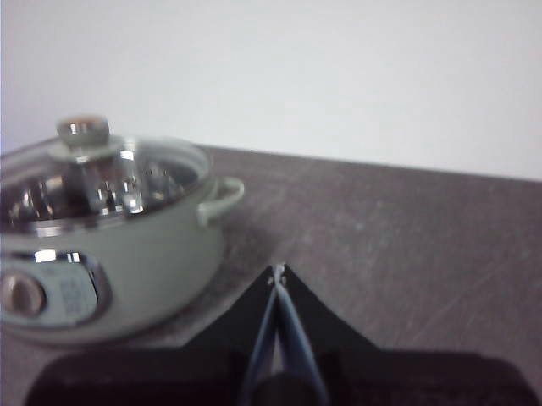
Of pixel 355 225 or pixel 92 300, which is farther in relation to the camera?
pixel 355 225

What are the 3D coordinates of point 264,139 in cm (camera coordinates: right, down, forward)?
(-3.0, -14.5, 88.2)

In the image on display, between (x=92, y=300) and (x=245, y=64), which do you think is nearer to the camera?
(x=92, y=300)

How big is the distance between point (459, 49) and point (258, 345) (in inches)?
28.38

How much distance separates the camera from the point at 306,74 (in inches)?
30.94

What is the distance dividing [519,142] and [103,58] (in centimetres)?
91.6

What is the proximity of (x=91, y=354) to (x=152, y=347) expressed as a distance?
1.158ft

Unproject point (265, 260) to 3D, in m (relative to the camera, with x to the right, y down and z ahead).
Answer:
(-0.016, 0.075, 0.491)

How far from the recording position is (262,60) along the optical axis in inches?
31.67

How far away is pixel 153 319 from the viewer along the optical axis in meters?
0.354

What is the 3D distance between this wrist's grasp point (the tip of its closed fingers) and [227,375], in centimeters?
7.9

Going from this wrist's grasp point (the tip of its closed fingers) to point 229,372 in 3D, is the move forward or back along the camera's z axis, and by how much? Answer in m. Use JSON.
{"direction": "back", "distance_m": 0.076}

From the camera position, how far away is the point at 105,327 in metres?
0.331

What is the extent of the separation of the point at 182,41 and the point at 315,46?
0.988 ft

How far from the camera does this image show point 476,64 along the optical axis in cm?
66.1

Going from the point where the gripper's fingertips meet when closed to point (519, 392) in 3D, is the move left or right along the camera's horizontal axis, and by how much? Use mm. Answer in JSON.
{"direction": "right", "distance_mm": 34}

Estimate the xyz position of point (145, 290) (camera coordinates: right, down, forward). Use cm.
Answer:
(-11.7, 7.8, 33.7)

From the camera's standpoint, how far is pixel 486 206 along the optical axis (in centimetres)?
60.8

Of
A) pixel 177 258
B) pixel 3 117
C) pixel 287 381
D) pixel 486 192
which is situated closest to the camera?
pixel 287 381

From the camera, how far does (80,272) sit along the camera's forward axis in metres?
0.301

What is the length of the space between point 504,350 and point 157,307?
0.321 metres

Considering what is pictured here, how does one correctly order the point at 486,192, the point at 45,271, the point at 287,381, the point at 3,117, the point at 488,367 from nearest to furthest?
the point at 488,367, the point at 287,381, the point at 45,271, the point at 486,192, the point at 3,117

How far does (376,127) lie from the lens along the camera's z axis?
0.777 metres

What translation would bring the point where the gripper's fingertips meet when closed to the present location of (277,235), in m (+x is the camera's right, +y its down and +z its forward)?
(0.000, 0.023, 0.412)

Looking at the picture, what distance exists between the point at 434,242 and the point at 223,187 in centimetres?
29.9

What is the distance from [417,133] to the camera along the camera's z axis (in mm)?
748

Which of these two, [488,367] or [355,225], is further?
[355,225]
